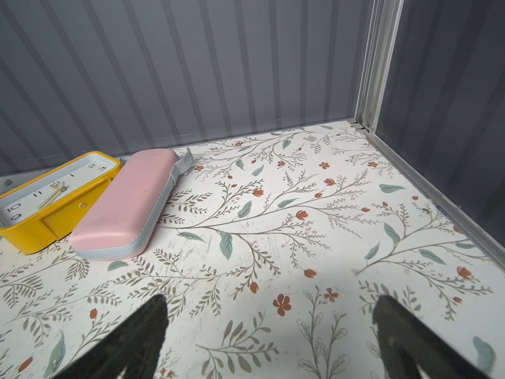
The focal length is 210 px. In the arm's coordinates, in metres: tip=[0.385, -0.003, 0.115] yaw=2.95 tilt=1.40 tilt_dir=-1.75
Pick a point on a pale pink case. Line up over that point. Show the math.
Pale pink case: at (113, 231)
Where the gripper would land: below the image
Offset right in the image ≈ -0.175 m
Offset up in the image ≈ 0.106 m
Image right, in the arm's axes = (cos(yaw), sin(yaw)) = (cos(2.95), sin(2.95)) = (-0.982, 0.190)
Image up, in the arm's axes = (-sin(yaw), cos(yaw)) = (-0.190, -0.982)
Move = offset right × image right + offset up × image up = -0.175 × (-0.982, 0.190) + 0.106 × (-0.190, -0.982) = (0.152, -0.137) m
Goal = tip + move = (0.385, -0.003) + (0.152, -0.137) = (0.537, -0.140) m
Distance to move = √(0.152² + (-0.137)²) = 0.205 m
Lined up before moving (within 0.02 m)? 0.205 ≥ 0.02, so no
